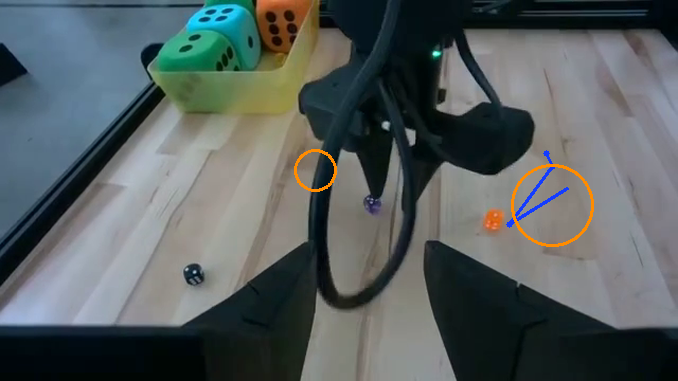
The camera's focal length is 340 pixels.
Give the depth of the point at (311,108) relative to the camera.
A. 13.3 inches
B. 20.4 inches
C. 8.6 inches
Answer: C
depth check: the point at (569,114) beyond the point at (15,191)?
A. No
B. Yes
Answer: A
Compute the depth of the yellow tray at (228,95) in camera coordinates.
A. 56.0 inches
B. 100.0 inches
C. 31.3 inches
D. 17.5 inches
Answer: D
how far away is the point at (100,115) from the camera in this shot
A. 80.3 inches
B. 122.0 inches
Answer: A
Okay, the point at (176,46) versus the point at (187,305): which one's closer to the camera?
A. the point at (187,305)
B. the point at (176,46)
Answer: A
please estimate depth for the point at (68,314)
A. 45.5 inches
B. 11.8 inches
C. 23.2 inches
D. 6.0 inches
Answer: B
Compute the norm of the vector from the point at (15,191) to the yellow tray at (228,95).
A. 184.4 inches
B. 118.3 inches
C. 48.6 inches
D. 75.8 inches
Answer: D
